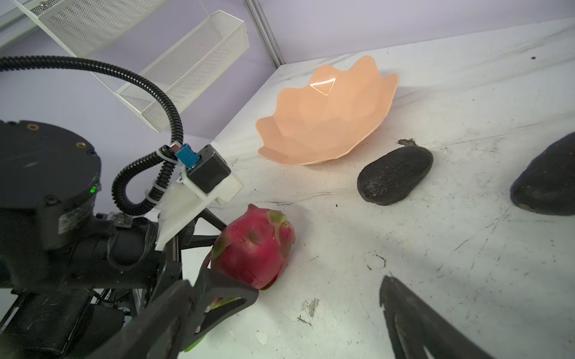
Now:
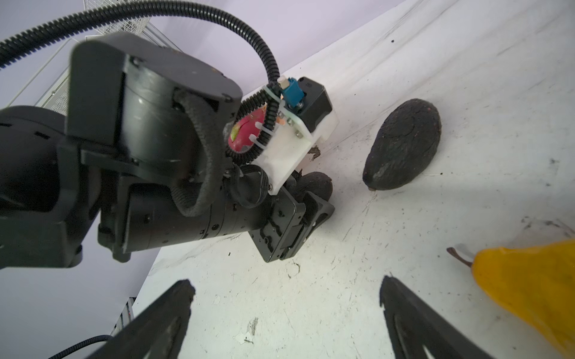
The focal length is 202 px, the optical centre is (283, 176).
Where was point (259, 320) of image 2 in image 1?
[320, 303]
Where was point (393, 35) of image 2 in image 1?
[534, 52]
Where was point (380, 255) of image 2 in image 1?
[516, 282]
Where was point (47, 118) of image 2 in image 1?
moved
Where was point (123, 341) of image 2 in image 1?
on the gripper
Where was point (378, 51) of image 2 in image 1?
[510, 63]
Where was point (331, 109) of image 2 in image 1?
moved
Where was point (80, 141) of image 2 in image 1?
moved
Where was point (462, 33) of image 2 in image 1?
out of view
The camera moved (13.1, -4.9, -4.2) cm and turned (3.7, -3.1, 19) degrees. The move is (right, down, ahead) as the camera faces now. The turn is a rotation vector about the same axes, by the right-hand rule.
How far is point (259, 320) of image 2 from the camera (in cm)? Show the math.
Same point in image 1: (320, 303)
Lens distortion: small, but non-square pixels can throw off triangulation
Depth ≈ 26.0 cm
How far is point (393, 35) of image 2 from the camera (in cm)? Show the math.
Same point in image 1: (534, 52)
Lens distortion: small, but non-square pixels can throw off triangulation
Depth ≈ 33.4 cm
